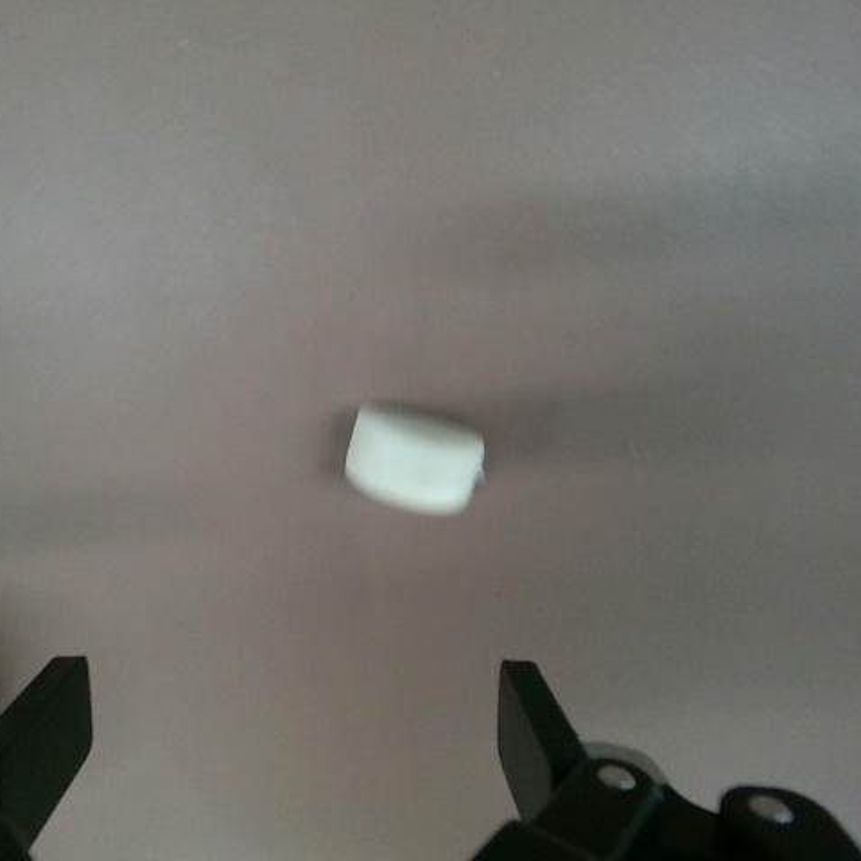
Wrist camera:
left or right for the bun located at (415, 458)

Confirmed: right.

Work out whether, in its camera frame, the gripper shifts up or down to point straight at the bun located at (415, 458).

Move up in the image.

